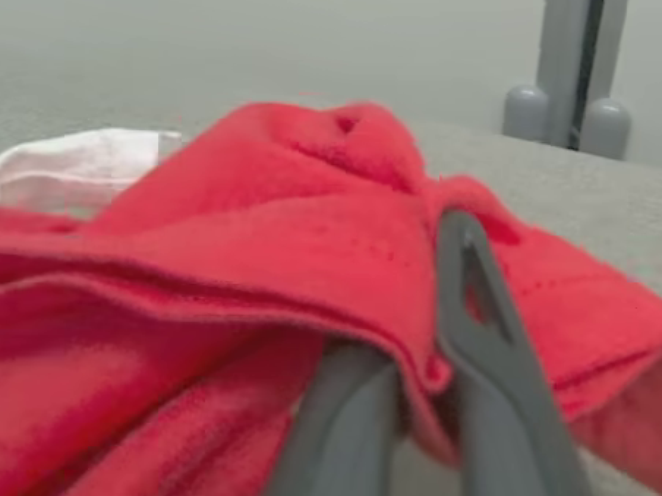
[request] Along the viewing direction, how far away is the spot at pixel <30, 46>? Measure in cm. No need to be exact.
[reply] Looks like 86 centimeters.
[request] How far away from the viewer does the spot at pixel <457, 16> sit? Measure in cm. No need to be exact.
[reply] The depth is 58 centimeters.
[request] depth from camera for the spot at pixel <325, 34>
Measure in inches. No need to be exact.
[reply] 26 inches, roughly.
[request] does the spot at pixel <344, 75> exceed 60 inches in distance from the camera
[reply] No
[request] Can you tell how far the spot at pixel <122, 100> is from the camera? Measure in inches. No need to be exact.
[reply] The camera is 15 inches from the spot at pixel <122, 100>.
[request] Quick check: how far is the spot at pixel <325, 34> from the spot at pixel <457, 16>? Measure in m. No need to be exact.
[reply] Somewhere around 0.13 meters.
